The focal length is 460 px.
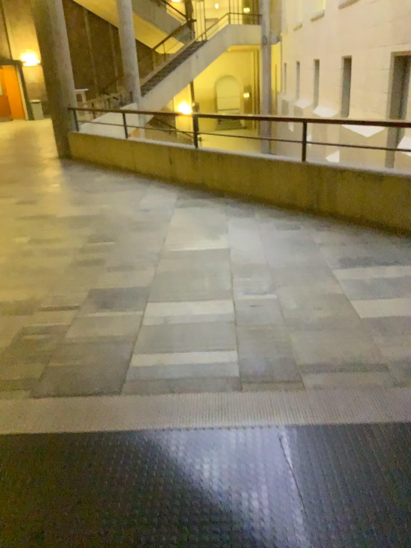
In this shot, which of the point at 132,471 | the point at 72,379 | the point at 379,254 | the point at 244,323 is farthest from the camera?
the point at 379,254

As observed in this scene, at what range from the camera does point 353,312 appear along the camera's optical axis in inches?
111

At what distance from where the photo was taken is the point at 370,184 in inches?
167

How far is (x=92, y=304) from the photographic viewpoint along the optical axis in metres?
3.12

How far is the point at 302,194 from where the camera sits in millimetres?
4859

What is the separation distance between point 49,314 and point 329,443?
6.45ft

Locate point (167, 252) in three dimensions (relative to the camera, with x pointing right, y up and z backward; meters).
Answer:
(-0.32, 0.13, -3.89)

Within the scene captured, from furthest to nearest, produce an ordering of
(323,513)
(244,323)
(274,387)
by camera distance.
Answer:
(244,323) > (274,387) > (323,513)

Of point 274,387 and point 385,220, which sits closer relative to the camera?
point 274,387

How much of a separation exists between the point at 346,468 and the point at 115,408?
1.02 meters

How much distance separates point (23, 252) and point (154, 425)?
8.76 feet

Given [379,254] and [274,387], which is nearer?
[274,387]

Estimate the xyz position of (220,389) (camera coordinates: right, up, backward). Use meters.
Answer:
(0.08, -0.59, -2.22)

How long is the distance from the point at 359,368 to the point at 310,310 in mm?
625

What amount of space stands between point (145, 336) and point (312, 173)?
9.39 ft

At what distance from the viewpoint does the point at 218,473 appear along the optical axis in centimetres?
172

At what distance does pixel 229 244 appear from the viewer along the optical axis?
400cm

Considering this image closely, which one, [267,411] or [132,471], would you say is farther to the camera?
[267,411]

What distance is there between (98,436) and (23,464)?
0.30 m

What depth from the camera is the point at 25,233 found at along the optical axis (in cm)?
459

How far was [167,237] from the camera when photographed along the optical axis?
4230 mm

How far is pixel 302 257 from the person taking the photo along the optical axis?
365 cm

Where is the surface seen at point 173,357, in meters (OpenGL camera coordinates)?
(-0.17, -0.49, -2.49)
